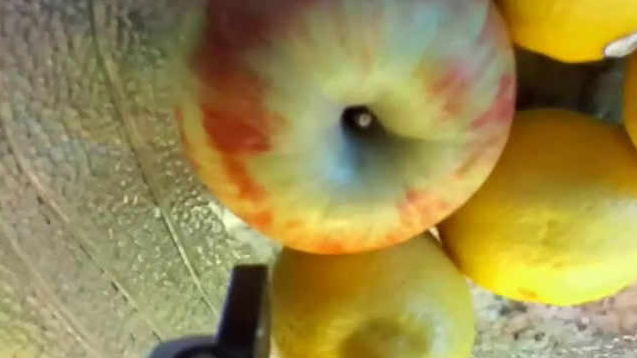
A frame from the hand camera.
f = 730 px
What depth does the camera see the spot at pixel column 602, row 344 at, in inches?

11.4

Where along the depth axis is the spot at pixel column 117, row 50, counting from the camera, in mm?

200

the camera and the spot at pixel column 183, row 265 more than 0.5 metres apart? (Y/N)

N.

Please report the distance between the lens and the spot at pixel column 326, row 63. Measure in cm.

15.3

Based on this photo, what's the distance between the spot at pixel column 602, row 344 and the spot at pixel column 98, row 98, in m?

0.214

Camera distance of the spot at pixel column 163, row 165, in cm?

22.3

